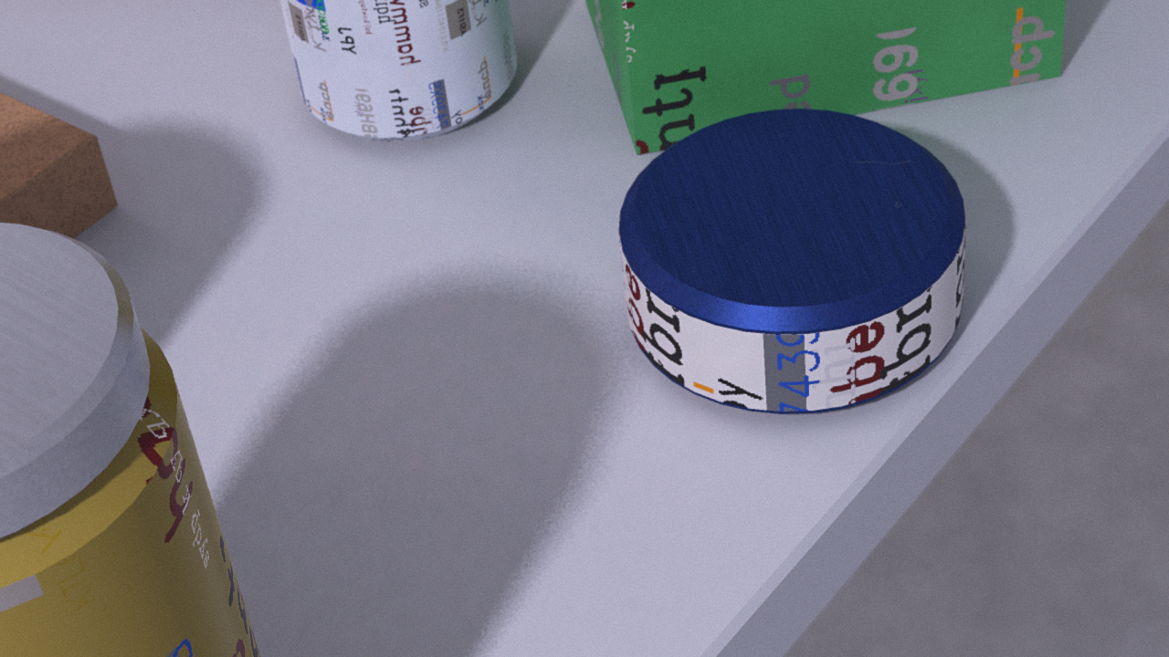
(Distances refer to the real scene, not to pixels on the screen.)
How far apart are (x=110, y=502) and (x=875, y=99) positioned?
0.33 metres

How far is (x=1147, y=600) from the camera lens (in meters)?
1.37

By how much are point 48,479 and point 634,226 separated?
228 mm

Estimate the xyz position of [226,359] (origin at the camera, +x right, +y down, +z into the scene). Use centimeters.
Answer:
(-9.3, 0.8, 54.7)

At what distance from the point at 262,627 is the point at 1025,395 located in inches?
43.59

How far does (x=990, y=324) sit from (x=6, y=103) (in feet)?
0.92

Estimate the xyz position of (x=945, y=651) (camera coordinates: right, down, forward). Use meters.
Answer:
(0.231, 0.207, 1.351)

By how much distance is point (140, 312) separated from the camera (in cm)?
56.4

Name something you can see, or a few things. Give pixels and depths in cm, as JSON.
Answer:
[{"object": "can", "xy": [793, 260], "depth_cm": 50.2}]

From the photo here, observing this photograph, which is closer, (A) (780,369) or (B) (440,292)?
(A) (780,369)

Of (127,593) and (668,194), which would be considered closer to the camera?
(127,593)

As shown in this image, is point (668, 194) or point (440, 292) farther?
point (440, 292)

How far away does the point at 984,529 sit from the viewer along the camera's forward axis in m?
1.43

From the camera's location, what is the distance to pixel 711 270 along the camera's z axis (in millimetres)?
502

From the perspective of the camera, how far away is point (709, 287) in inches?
19.57

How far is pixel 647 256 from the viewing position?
508 mm

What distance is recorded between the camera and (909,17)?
579mm

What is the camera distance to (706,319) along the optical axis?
49.5cm
